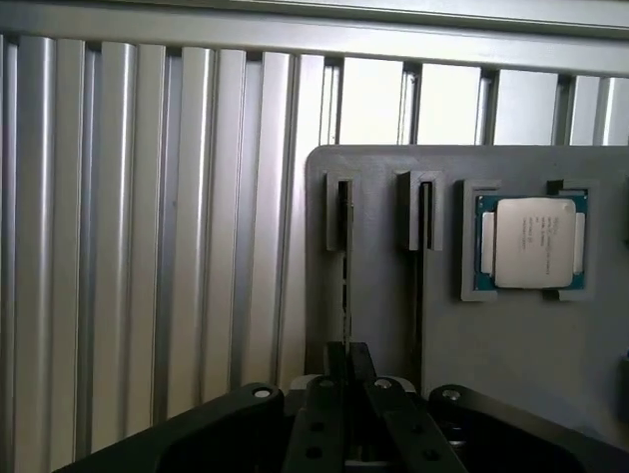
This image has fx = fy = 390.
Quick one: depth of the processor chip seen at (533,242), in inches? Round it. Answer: 7 inches.
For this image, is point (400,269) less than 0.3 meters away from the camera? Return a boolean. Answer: True
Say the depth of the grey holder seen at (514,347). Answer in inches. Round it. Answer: 8 inches.
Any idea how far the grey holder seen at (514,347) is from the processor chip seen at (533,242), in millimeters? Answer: 56 millimeters.
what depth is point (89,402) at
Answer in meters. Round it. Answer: 0.20 meters.
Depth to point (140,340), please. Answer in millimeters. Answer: 200 millimeters.
